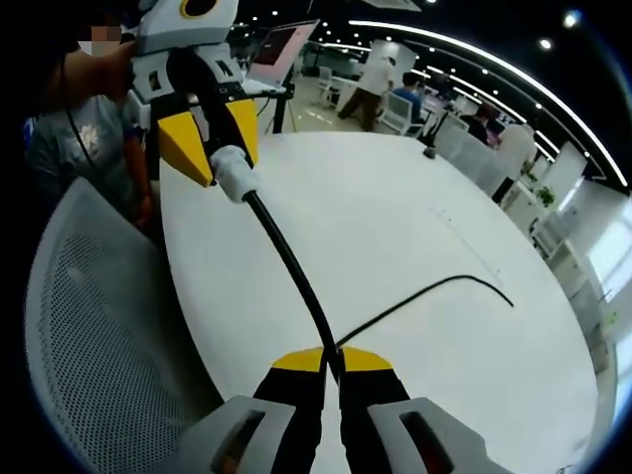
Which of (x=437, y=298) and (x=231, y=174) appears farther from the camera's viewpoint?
(x=437, y=298)

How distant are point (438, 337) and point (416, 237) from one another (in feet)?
0.709

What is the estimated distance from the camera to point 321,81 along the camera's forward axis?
349.3 centimetres

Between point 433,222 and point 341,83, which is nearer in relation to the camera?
point 433,222

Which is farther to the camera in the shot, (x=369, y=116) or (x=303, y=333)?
(x=369, y=116)

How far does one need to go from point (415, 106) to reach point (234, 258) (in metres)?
2.872

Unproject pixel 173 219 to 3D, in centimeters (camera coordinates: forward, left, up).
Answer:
(30.1, 24.0, 3.1)

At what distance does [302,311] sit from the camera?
9.92 inches

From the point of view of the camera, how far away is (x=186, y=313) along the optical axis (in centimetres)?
21.1

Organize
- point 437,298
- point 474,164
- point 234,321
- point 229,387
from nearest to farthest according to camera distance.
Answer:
point 229,387
point 234,321
point 437,298
point 474,164

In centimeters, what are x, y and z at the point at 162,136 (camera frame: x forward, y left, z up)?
(8.5, 8.5, 5.6)

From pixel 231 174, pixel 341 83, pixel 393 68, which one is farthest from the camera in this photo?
pixel 341 83

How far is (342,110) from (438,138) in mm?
2010

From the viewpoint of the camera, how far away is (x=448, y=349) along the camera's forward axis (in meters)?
0.245

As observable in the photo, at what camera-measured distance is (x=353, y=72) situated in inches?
159.24

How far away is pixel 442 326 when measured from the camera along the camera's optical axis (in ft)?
0.895

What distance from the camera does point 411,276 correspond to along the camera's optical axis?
1.089ft

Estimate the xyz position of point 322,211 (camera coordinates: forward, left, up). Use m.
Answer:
(0.392, -0.012, 0.047)

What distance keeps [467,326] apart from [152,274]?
0.517m

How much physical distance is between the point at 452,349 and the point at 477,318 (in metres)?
0.109

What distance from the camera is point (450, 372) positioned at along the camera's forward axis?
8.58 inches

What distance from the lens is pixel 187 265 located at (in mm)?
255

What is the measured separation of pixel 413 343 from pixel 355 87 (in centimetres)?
416.2
